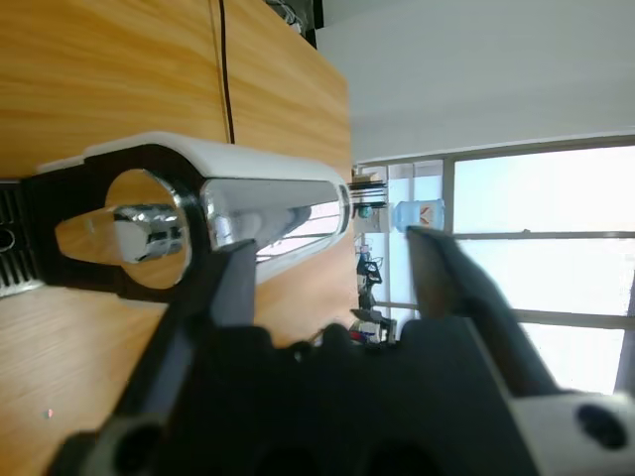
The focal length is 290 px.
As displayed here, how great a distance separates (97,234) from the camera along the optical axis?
14.9cm

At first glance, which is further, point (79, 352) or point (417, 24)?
point (417, 24)

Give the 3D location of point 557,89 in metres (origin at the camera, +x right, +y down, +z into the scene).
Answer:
(1.340, -0.964, 1.661)

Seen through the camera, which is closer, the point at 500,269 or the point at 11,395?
the point at 11,395

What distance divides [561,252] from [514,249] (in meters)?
0.273

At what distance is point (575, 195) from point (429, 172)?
93.2 cm

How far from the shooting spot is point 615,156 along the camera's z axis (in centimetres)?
174.6

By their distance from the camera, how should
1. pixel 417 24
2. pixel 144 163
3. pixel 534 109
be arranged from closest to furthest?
pixel 144 163 → pixel 534 109 → pixel 417 24

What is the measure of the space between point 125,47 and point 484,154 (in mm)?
2236

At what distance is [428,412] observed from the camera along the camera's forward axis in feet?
0.144

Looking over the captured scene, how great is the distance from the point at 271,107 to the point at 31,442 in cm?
56.7

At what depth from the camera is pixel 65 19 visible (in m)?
0.252

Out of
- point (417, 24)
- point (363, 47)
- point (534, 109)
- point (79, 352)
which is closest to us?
point (79, 352)

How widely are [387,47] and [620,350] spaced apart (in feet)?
8.507

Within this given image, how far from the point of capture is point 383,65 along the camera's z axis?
201.9 centimetres

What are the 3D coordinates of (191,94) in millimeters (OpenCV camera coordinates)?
(-175, -216, 390)

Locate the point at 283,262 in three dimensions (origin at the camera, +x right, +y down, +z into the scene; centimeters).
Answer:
(-2.8, 0.4, 20.4)

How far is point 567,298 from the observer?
2.002 meters

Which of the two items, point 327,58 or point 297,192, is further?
point 327,58

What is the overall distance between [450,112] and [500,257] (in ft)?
3.474

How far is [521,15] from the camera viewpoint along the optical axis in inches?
65.37

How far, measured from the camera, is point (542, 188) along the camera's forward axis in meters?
1.941

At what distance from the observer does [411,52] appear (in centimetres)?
193.7
